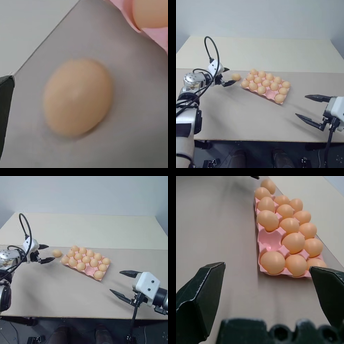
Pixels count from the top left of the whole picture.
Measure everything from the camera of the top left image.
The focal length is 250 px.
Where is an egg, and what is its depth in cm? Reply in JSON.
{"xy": [77, 97], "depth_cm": 13.4}
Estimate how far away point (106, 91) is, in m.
0.142
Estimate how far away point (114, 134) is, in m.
0.146
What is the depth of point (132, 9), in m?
0.162
